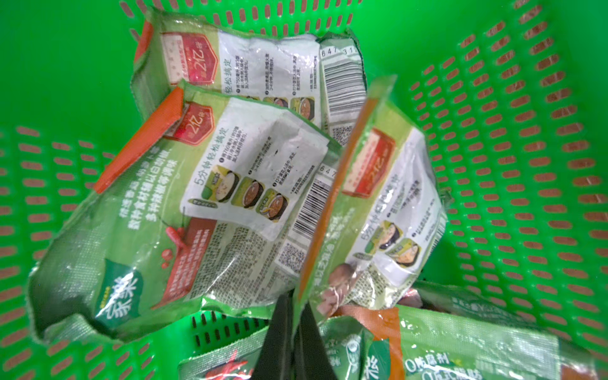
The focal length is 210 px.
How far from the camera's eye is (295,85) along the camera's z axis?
5.30 inches

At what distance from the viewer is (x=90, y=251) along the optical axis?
0.278ft

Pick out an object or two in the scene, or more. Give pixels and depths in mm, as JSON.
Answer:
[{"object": "basket", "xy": [509, 164], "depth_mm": 116}, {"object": "upright packet", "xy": [378, 204], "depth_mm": 90}]

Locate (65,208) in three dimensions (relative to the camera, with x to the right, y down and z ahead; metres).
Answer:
(-0.109, 0.010, 0.102)

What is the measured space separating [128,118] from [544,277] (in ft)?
0.807

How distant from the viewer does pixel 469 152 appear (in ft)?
0.437

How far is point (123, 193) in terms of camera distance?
90mm

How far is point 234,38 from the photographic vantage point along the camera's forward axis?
0.122 meters

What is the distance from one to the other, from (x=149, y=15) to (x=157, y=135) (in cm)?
5.7

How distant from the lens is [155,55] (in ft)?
0.360

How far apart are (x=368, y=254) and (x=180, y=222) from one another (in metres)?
0.087

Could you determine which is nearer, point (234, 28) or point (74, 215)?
point (74, 215)

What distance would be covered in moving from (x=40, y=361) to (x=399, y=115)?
0.164m

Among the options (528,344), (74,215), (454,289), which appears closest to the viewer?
(74,215)

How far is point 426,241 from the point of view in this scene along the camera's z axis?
0.103 metres

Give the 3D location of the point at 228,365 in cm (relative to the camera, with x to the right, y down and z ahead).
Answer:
(-4.0, 10.4, 13.3)

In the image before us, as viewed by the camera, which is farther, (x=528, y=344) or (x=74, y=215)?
(x=528, y=344)

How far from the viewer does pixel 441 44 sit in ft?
0.432
